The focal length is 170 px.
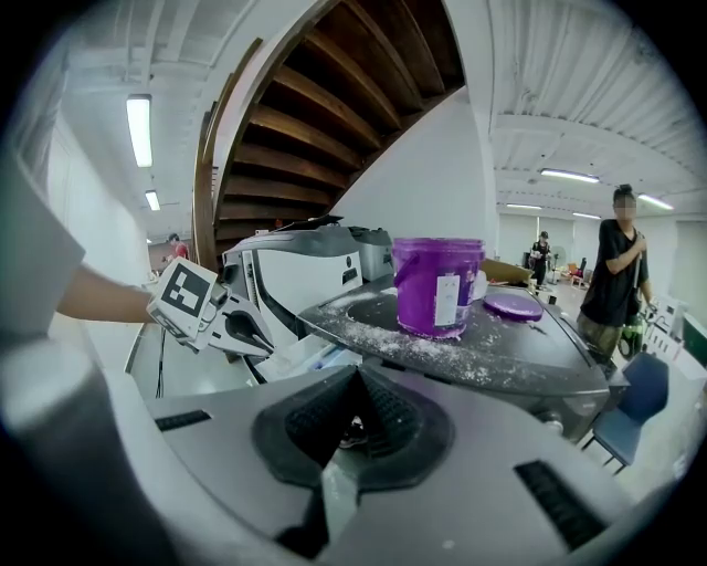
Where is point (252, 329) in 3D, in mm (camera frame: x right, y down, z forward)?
(-176, 78, 247)

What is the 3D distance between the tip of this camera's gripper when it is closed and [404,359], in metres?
0.146

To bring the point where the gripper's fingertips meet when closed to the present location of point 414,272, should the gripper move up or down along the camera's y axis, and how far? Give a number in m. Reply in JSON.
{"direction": "up", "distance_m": 0.070}

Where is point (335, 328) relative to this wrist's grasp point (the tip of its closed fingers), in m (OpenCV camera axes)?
(-0.036, 0.034, 0.207)

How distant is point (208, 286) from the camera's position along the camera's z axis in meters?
0.177

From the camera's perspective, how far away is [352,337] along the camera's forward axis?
0.924 feet

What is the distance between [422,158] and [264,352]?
1.785 meters

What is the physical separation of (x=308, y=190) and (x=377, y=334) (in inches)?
69.53

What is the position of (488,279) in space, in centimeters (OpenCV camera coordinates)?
(85.3, -2.9, 92.3)

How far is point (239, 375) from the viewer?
125.3 cm

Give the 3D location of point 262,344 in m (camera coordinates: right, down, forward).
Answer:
(-0.155, 0.099, 0.241)

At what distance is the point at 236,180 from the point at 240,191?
0.298 ft

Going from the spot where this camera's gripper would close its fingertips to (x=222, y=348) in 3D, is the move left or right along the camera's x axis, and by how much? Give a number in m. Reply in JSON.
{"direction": "left", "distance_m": 0.188}

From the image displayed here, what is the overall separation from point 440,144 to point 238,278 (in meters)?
1.846

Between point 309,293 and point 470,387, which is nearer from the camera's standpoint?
point 470,387

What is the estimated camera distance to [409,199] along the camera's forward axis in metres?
1.444

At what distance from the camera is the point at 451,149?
1121 mm

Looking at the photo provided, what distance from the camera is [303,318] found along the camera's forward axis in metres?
0.364

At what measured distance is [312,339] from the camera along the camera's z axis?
36.3 cm

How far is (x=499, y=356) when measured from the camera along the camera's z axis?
0.634ft

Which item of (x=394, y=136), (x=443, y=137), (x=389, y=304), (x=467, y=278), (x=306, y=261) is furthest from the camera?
(x=394, y=136)

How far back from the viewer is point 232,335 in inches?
8.29

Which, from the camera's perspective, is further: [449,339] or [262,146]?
[262,146]

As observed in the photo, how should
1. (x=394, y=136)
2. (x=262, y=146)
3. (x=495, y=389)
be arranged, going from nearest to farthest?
(x=495, y=389) → (x=262, y=146) → (x=394, y=136)

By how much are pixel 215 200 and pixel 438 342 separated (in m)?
1.616

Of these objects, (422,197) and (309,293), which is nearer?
(309,293)

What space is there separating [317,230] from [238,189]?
0.984m
